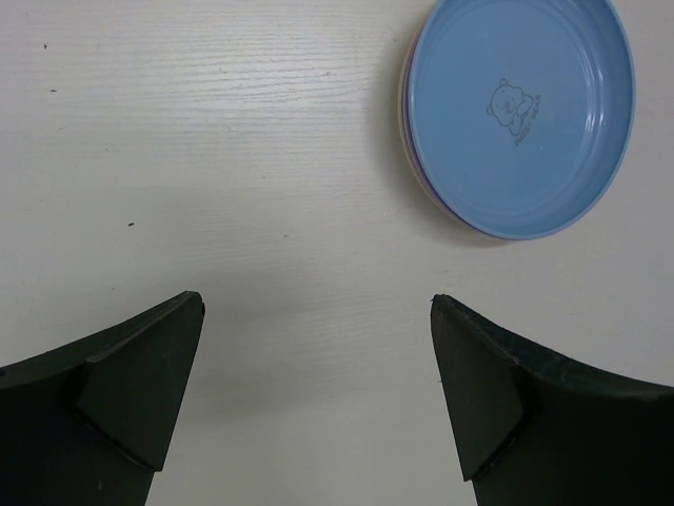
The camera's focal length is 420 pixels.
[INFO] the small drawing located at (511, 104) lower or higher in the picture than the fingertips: higher
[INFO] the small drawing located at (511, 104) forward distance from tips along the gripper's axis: 21.2 cm
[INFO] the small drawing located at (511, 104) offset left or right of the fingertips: right by 14.5 cm
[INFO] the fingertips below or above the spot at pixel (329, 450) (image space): above
